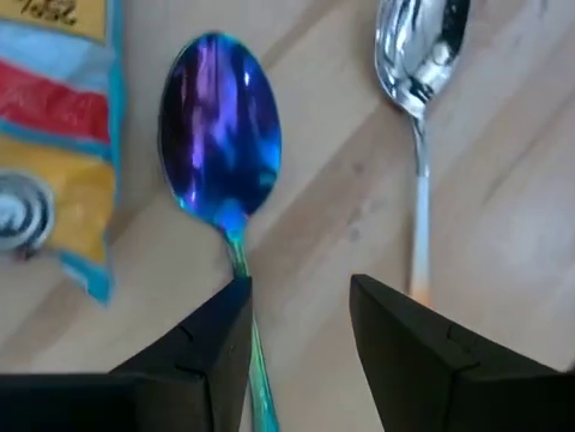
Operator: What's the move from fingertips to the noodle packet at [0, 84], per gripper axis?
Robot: Left 7.3 centimetres, then up 5.4 centimetres, then forward 0.0 centimetres.
